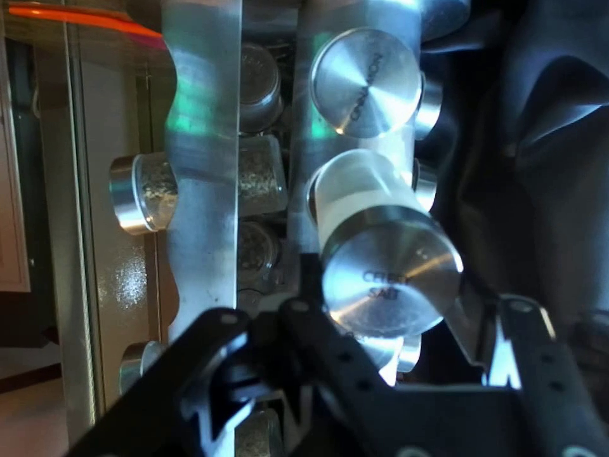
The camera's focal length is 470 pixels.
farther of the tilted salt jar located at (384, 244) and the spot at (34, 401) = the spot at (34, 401)
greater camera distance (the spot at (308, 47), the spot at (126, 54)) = the spot at (126, 54)
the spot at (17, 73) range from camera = 3064 millimeters
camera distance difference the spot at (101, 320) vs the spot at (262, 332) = 755 millimeters
